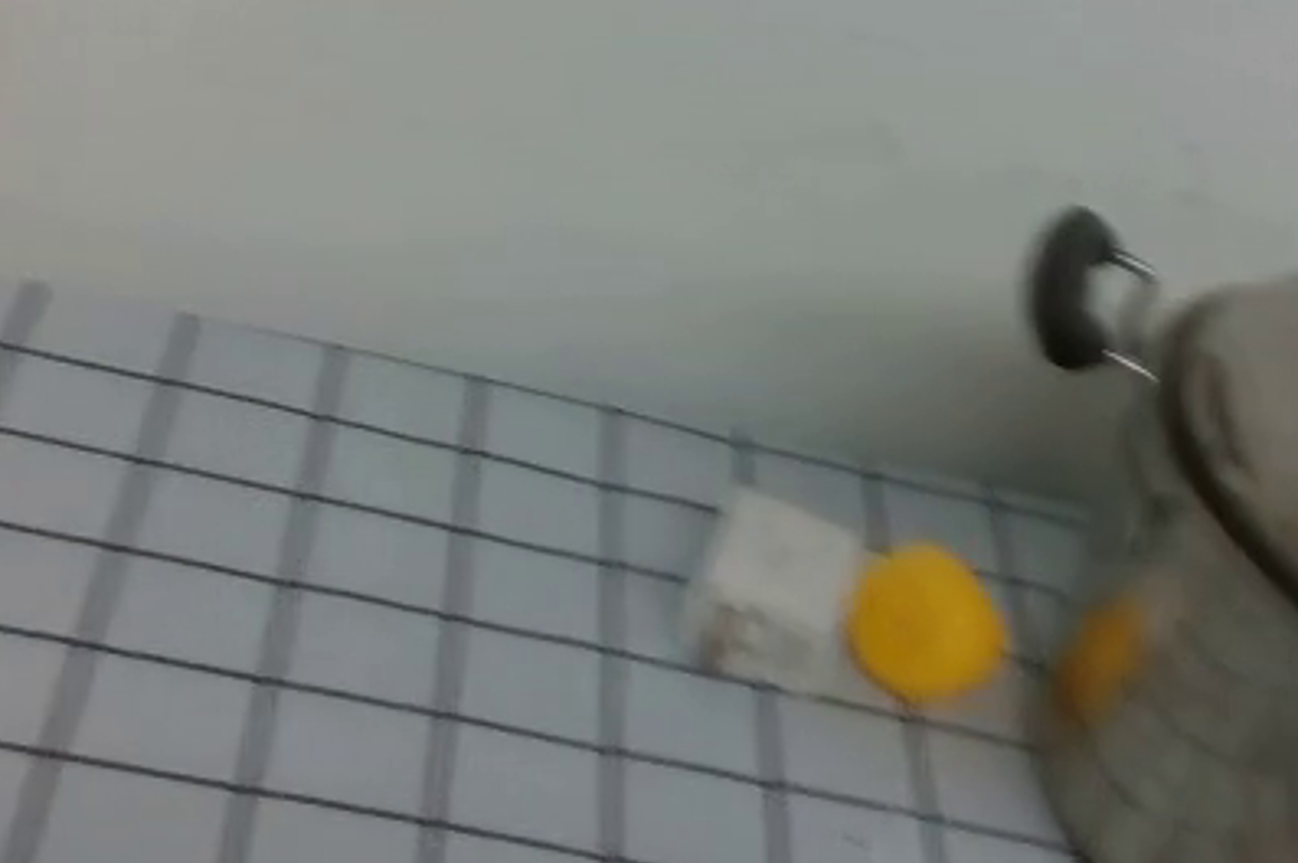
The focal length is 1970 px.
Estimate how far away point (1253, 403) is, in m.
0.587
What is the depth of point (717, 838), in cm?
58.3
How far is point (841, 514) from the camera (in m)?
0.745
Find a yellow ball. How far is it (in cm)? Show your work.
Pixel: (923, 622)
Edges: (887, 554), (955, 691)
Size in the image = sqrt((955 - 887)^2 + (691 - 554)^2) = 153 px
True size ≈ 5.0 cm
Distance from the camera = focal length * true size / size in the image = 1970 * 5.0 / 153 = 64.4 cm
